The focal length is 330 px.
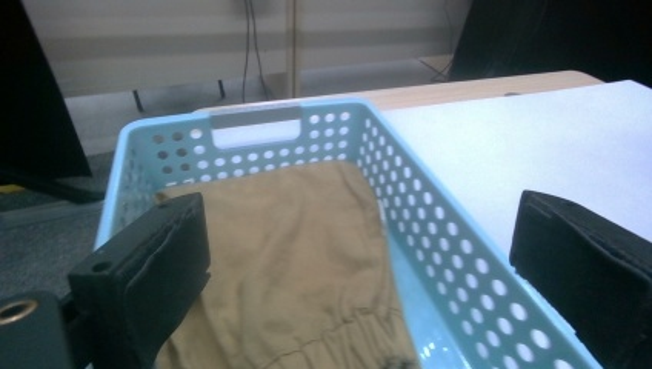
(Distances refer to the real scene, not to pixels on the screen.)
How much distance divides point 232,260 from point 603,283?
221 mm

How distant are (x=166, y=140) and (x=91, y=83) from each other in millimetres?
1247

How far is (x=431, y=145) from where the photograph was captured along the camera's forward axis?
0.42 meters

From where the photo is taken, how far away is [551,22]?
1292mm

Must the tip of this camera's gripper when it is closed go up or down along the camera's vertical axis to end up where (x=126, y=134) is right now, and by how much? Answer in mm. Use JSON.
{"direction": "up", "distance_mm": 46}

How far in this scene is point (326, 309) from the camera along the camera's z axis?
0.22 metres

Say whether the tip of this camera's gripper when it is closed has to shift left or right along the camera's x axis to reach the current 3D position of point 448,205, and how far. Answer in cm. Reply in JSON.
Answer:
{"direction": "right", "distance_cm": 7.0}

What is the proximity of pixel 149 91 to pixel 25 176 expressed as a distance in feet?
2.59

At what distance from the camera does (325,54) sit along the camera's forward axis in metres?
1.55

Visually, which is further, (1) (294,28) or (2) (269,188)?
(1) (294,28)

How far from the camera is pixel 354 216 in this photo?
0.28 meters

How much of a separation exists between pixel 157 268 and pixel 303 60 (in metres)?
1.58

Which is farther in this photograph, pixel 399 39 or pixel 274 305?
pixel 399 39

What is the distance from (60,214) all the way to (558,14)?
1957mm

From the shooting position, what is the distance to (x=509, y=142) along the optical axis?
43.8 cm

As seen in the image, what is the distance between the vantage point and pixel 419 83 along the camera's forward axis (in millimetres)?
2016

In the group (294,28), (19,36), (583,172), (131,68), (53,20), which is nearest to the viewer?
(583,172)

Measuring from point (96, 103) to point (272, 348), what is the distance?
72.22 inches

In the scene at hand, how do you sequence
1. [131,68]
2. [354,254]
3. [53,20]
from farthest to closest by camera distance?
[131,68]
[53,20]
[354,254]

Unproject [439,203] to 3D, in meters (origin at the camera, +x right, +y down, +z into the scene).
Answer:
(0.077, 0.013, 0.228)

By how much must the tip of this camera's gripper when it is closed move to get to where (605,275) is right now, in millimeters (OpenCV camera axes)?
(45, 10, -49)

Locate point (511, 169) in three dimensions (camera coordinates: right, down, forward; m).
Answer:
(0.219, -0.018, 0.393)

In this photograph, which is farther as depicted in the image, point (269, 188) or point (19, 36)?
point (19, 36)

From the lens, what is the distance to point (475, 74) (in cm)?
157.1

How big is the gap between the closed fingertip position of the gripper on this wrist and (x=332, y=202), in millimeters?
185

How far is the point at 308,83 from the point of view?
6.101 feet

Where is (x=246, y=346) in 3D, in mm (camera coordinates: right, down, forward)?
(-48, 97, 199)
